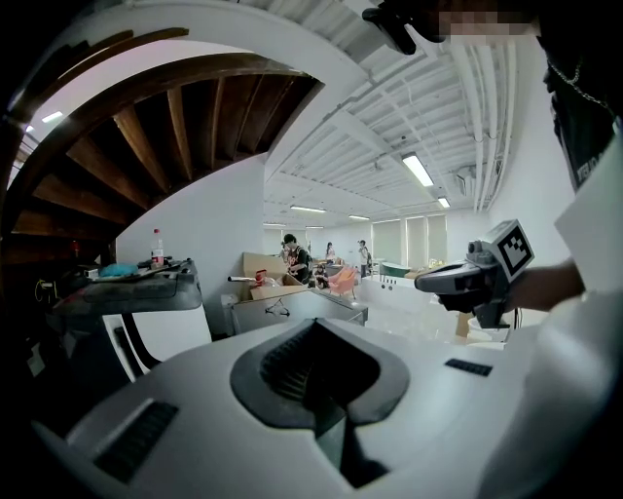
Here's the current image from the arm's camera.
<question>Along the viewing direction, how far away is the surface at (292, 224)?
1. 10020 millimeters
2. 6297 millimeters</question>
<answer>2. 6297 millimeters</answer>
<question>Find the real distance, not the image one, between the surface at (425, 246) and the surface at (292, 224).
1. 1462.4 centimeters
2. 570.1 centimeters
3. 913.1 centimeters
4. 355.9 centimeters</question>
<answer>2. 570.1 centimeters</answer>
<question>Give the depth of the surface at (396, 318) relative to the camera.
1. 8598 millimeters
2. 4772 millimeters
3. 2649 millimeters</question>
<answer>3. 2649 millimeters</answer>
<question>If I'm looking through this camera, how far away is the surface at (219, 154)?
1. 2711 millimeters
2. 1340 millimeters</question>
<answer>2. 1340 millimeters</answer>
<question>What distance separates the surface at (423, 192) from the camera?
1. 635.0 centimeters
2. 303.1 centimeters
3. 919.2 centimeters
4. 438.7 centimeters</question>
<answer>2. 303.1 centimeters</answer>
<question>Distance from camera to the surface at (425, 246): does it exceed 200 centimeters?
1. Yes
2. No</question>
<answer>1. Yes</answer>
